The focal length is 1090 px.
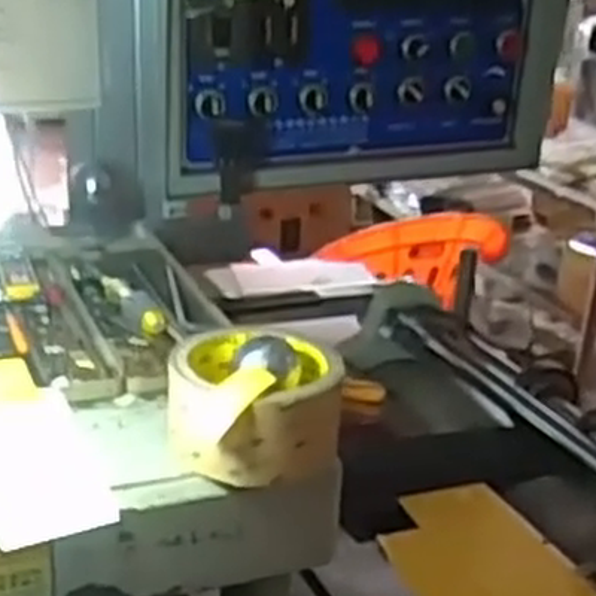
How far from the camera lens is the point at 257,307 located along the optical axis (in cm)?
107.0

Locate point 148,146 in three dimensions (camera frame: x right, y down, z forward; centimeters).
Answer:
(-14.1, -14.1, 103.1)

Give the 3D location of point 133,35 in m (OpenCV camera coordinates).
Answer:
(-0.148, -0.234, 0.989)

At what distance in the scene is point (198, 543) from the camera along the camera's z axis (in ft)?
1.89

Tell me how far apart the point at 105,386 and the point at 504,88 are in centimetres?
67.7

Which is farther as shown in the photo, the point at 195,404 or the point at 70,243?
the point at 70,243

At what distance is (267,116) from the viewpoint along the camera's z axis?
1071mm

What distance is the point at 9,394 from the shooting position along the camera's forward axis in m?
0.61

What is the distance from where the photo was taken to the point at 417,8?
1097 mm

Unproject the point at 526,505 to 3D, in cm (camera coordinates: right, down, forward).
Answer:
(19.0, 17.3, 90.8)

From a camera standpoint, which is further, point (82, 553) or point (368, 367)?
point (368, 367)

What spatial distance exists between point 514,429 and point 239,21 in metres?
0.45

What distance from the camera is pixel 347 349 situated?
3.648ft

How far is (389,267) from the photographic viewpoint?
2320mm

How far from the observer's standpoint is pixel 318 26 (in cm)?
105.9

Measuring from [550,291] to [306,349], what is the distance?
7.538 feet

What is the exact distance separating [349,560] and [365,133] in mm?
507

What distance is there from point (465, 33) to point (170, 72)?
0.31 meters

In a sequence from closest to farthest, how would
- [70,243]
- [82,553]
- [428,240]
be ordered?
[82,553]
[70,243]
[428,240]

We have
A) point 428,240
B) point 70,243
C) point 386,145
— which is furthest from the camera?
point 428,240

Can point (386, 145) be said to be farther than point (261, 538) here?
Yes

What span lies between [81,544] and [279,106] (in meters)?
0.62

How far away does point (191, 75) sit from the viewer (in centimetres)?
102.6
